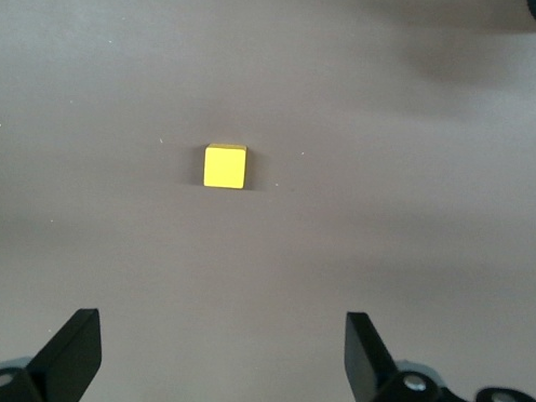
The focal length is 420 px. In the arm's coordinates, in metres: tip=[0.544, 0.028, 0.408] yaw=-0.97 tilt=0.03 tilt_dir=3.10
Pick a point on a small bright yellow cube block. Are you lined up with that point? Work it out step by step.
Small bright yellow cube block: at (224, 160)
Spot straight below the gripper: (249, 171)
Gap right in the picture ≈ -0.030 m
Gap up in the picture ≈ 0.022 m
Picture right, in the arm's axes = (cos(yaw), sin(yaw)) = (cos(-0.97), sin(-0.97)) = (0.565, -0.825)
Picture up, in the arm's axes = (-sin(yaw), cos(yaw)) = (0.825, 0.565)
Move = gap right * picture right + gap up * picture up = -0.030 * (0.565, -0.825) + 0.022 * (0.825, 0.565) = (0.001, 0.037) m
Target = tip + move = (0.544, 0.028) + (0.001, 0.037) = (0.545, 0.065) m
Length of the move = sqrt(0.001^2 + 0.037^2) = 0.037 m
Lined up (within 0.02 m)? 0.037 >= 0.02, so no
